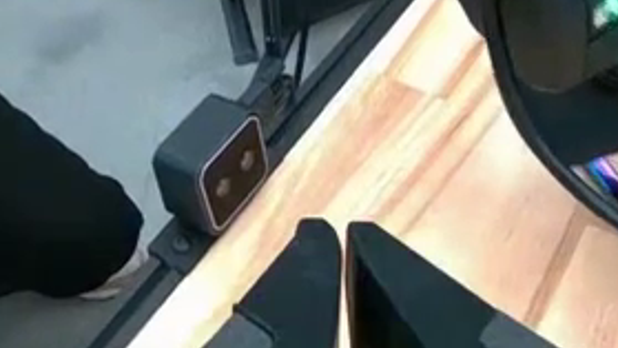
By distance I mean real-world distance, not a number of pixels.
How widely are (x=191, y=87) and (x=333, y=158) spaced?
124.5cm

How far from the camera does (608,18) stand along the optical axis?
0.189 m

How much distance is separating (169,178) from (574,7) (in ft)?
0.595

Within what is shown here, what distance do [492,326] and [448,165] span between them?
11.49 inches

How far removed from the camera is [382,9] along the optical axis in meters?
0.434

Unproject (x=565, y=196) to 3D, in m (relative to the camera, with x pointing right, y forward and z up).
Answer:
(0.121, 0.349, -0.010)

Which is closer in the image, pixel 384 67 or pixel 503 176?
pixel 503 176

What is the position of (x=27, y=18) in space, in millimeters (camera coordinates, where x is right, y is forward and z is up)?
(-702, 1728, 386)

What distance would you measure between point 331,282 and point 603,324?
10.17 inches

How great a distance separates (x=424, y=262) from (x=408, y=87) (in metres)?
0.310

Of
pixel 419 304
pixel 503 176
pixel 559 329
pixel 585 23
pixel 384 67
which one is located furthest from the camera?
pixel 384 67

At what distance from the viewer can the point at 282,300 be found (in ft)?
0.257

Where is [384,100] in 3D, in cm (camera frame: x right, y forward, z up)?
(4.0, 38.8, 4.0)

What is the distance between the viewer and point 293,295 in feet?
0.262

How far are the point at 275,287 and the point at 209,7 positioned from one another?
67.85 inches

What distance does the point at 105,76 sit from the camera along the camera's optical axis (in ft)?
5.246

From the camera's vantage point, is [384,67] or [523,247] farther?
[384,67]

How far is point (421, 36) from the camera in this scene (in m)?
0.418

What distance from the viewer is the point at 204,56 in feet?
5.339

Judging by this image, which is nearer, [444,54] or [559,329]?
[559,329]

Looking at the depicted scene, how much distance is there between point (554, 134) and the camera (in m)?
0.278

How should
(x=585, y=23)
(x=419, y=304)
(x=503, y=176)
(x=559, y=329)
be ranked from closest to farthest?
(x=419, y=304) → (x=585, y=23) → (x=559, y=329) → (x=503, y=176)

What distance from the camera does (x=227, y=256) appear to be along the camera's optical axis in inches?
13.07
